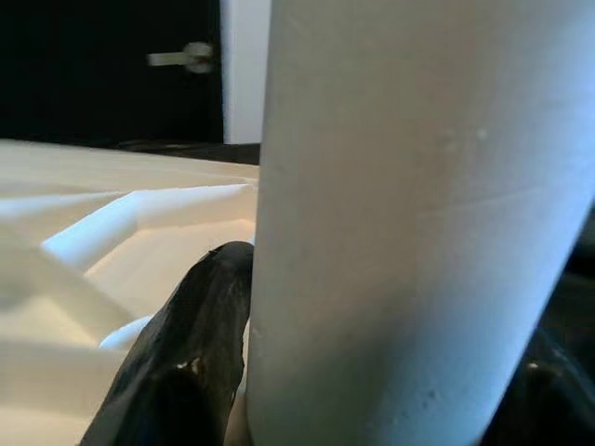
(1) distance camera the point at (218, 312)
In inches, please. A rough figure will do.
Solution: 3 in
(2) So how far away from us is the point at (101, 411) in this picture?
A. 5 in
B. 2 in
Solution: B
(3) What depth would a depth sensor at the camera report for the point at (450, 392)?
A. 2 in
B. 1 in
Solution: A
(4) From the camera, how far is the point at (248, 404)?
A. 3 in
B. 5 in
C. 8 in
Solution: A
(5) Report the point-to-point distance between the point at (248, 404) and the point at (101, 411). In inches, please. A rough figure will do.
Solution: 1 in
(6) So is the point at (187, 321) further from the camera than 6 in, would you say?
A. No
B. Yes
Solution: A
